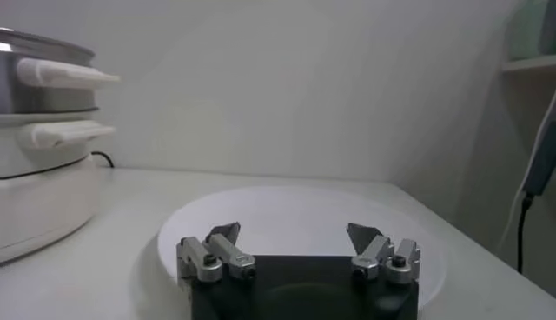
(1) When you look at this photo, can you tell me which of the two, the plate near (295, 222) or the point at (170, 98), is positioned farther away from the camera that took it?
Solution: The point at (170, 98).
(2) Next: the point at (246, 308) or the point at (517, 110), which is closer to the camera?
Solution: The point at (246, 308).
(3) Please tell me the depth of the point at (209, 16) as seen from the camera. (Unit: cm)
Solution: About 58.0 centimeters.
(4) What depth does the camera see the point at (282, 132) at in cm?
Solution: About 64.0 centimeters.
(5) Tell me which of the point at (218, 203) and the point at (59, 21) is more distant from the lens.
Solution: The point at (59, 21).
